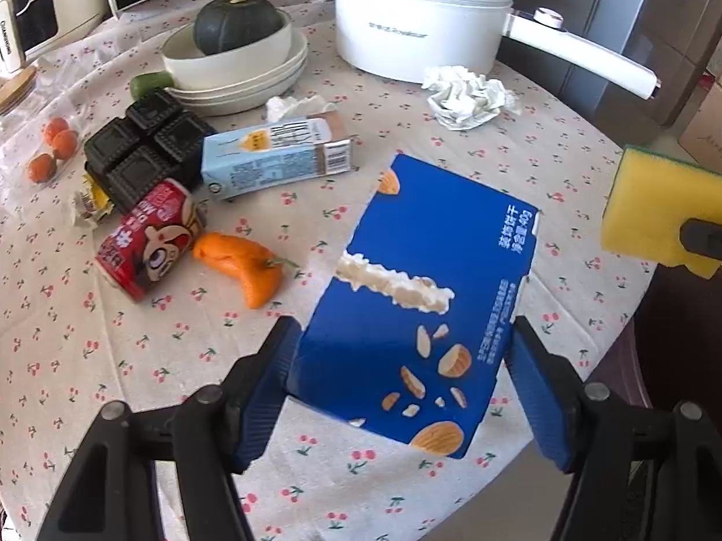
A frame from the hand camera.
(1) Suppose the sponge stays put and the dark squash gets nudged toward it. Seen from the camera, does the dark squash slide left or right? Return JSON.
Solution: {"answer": "right"}
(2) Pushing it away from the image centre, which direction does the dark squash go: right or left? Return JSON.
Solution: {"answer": "left"}
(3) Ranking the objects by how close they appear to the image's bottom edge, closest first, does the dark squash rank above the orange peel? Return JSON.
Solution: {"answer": "no"}
